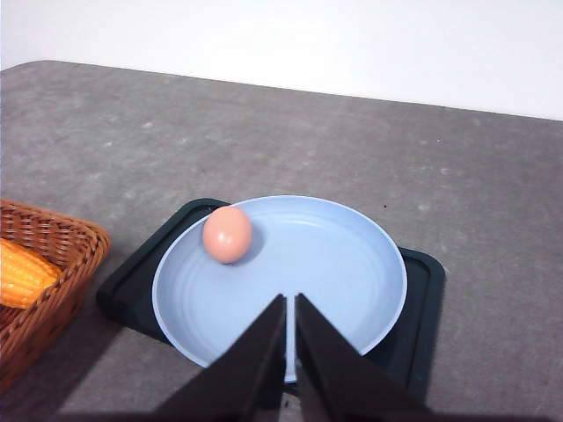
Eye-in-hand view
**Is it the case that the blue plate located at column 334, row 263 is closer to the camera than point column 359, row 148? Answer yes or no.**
yes

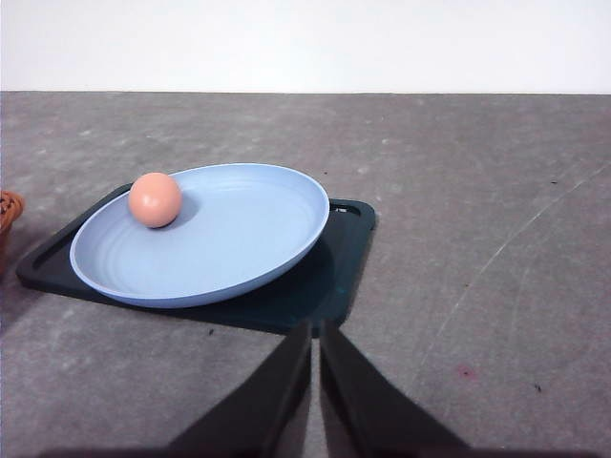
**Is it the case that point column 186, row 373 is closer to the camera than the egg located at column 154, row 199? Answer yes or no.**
yes

